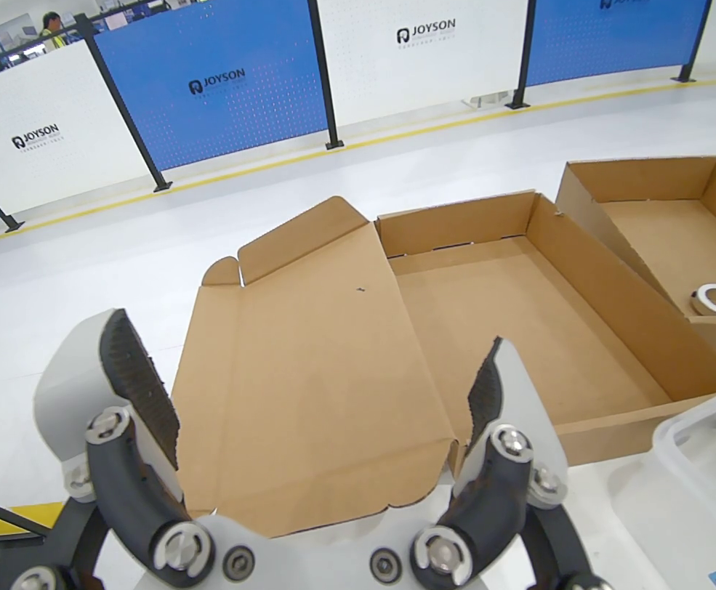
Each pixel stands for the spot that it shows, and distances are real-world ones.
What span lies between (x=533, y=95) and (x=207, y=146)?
258.4 cm

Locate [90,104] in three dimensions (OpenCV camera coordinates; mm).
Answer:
(-1917, -1394, 2281)

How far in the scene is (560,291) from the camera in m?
0.43

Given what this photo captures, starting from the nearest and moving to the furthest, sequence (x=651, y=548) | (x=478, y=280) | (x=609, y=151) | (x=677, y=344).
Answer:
(x=651, y=548)
(x=677, y=344)
(x=478, y=280)
(x=609, y=151)

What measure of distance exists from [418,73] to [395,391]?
2896 mm

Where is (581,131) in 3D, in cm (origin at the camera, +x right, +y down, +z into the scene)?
(139.8, -102.0, 238.0)

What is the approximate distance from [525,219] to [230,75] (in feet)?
8.75

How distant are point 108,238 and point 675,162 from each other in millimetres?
2677

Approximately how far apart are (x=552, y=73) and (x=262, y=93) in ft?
6.99

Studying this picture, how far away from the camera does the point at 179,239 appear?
202.0cm

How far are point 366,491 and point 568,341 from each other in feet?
0.89

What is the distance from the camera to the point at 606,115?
251.8 centimetres

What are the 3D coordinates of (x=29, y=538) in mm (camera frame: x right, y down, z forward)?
(-870, 650, 720)

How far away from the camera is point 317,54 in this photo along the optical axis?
97.29 inches

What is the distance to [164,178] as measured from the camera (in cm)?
275.1

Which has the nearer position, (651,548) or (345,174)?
(651,548)

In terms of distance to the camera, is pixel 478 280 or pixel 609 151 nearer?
pixel 478 280

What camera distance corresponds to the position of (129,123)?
2.43 meters

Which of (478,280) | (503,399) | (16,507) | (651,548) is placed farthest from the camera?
(16,507)

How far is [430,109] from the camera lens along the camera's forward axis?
293.9 cm

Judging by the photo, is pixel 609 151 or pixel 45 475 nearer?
pixel 45 475

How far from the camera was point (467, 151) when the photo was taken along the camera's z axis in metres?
2.37

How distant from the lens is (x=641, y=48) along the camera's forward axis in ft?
9.03
